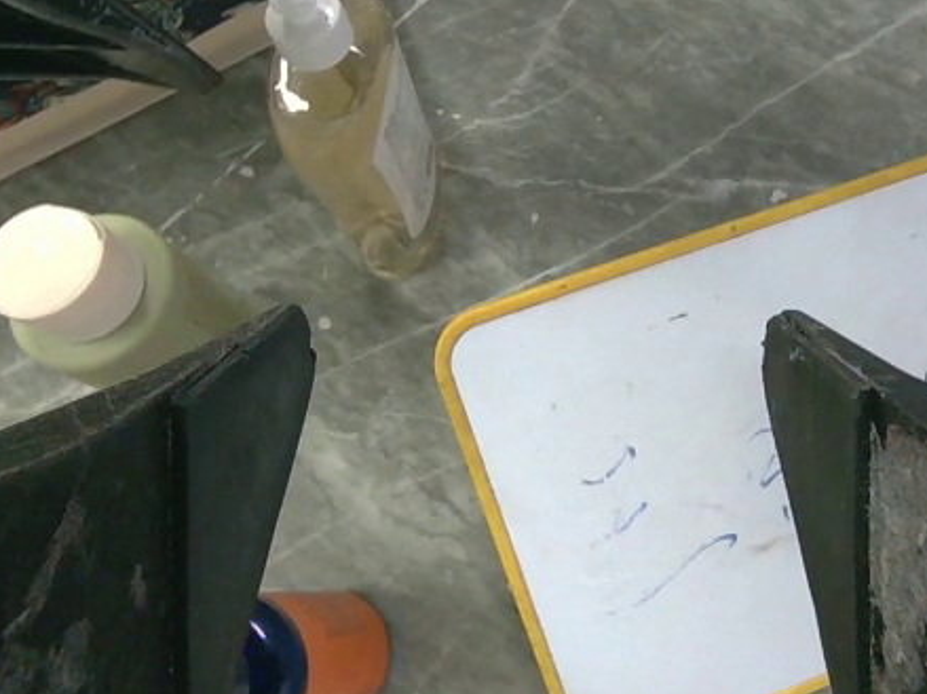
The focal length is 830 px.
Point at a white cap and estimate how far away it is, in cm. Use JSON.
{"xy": [58, 273], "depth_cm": 31.1}
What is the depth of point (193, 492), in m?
0.099
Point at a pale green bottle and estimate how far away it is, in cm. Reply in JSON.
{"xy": [100, 298], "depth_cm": 31.7}
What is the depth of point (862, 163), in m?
0.488
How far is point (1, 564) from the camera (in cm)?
6.5
